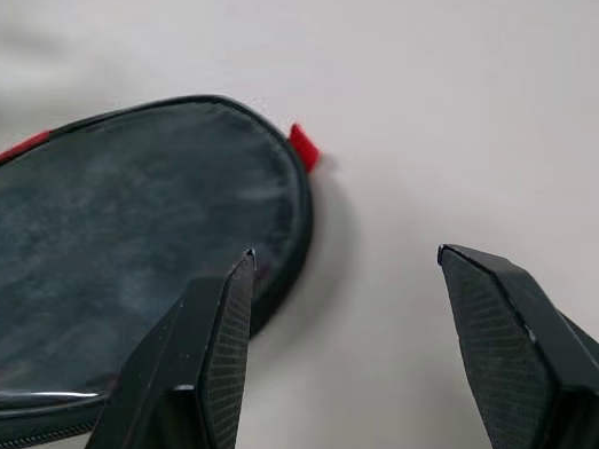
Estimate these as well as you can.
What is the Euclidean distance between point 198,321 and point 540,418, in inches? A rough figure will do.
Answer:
2 in
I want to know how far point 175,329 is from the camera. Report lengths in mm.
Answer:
70 mm
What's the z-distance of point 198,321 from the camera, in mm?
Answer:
71 mm
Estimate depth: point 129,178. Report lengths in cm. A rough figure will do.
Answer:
23 cm
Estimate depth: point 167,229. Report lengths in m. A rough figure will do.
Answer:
0.20 m
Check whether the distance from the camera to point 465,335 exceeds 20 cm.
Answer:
no
